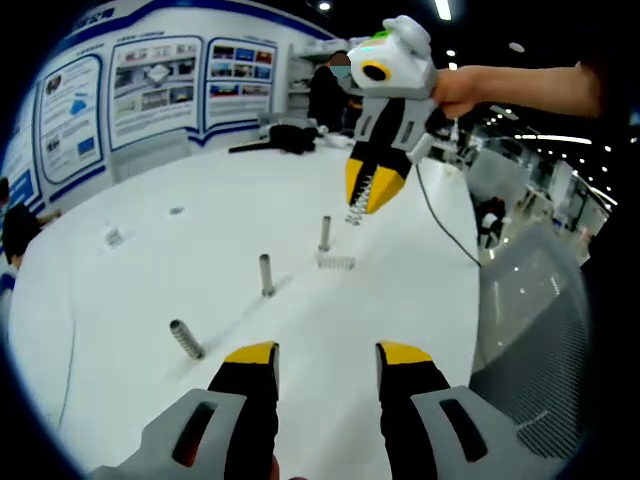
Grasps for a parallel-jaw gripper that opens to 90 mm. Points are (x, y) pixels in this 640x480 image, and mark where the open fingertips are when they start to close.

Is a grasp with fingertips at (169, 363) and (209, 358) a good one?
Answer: No

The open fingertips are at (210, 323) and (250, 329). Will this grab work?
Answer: No

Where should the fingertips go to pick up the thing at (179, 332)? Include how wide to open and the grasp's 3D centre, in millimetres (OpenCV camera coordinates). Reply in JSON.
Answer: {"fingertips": [[174, 353], [202, 331]], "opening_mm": 39, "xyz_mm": [-128, 92, 154]}

